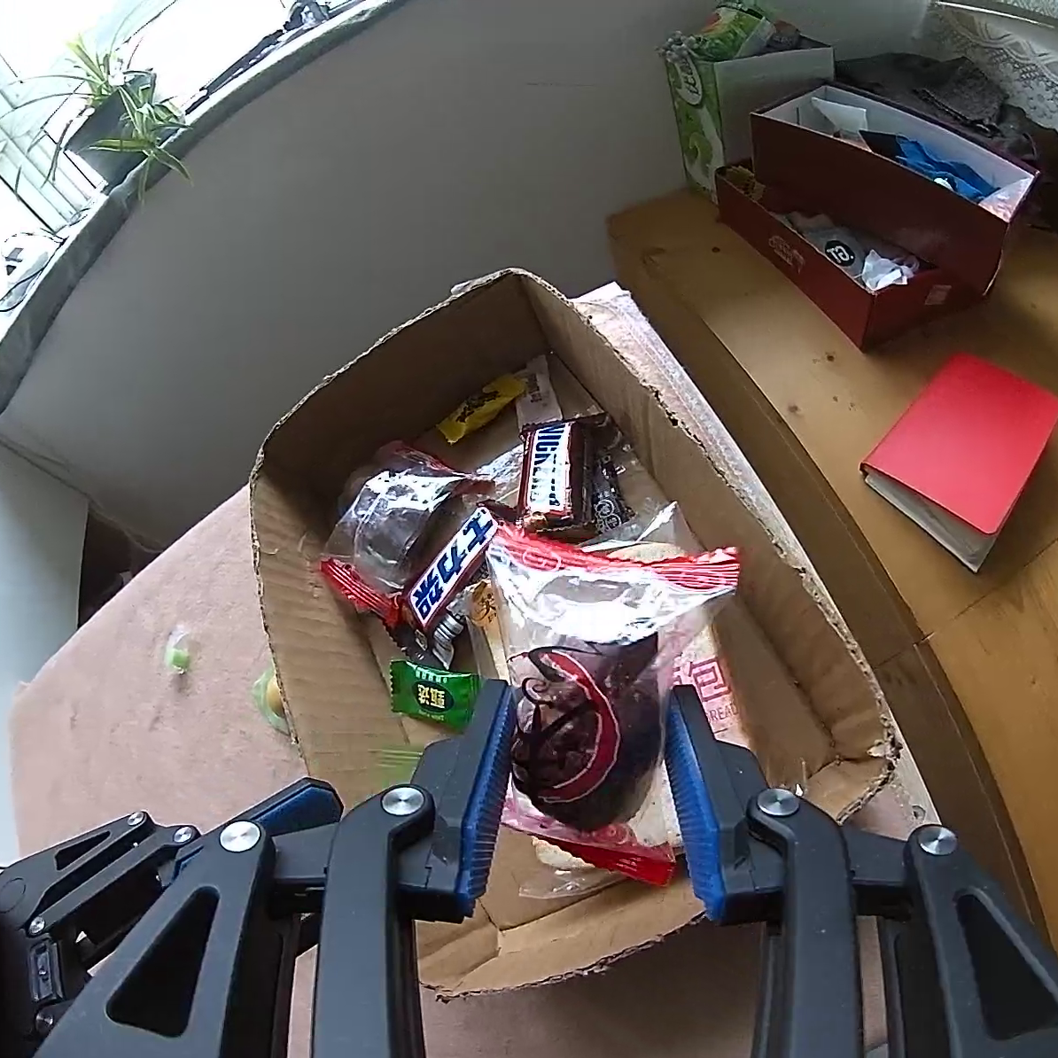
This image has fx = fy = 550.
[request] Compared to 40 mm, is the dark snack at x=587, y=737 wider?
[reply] no
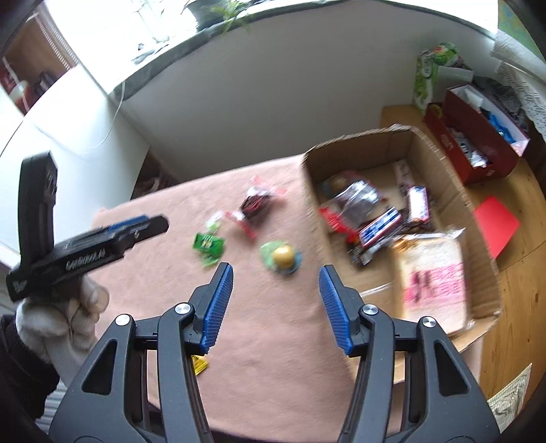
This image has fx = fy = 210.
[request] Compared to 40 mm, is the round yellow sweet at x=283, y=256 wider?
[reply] no
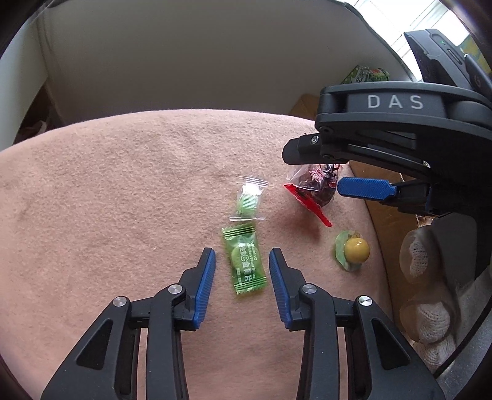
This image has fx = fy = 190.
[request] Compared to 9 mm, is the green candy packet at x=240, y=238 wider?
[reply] yes
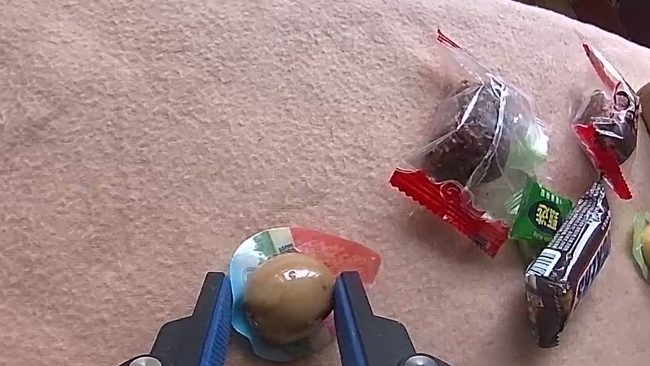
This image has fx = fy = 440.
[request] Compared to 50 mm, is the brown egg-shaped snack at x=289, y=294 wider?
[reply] no
